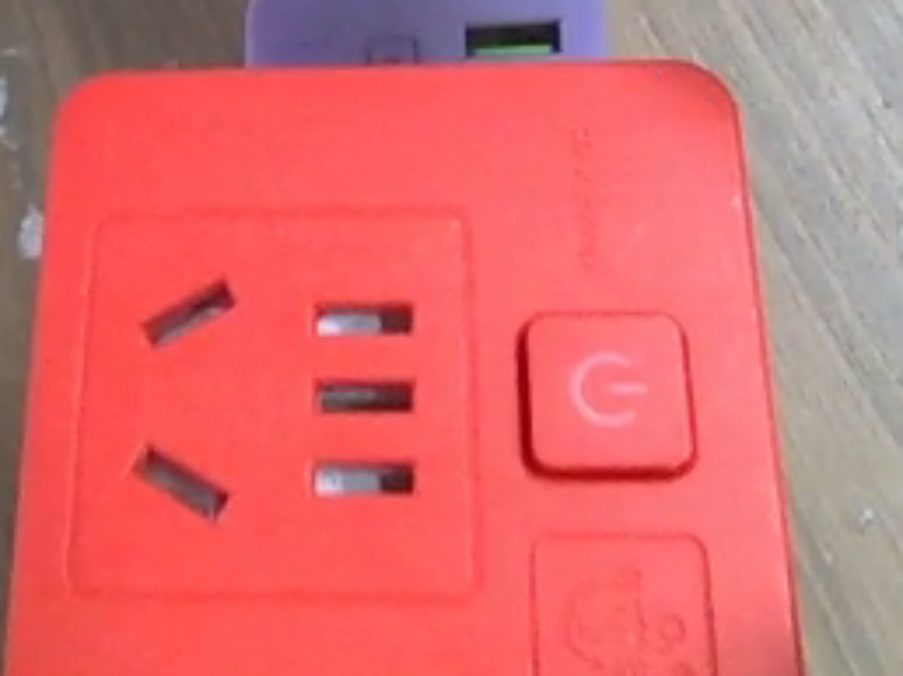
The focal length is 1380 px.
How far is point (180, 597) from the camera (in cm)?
10.4
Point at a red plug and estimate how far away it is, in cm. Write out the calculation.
Location: (404, 478)
Opposite edges: (26, 434), (775, 434)
Apparent size = 775 − 26 = 749 px
Real size ≈ 5.8 cm
Distance = focal length × real size / apparent size = 1380 × 5.8 / 749 = 10.7 cm
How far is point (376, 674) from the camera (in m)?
0.100
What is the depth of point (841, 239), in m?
0.197
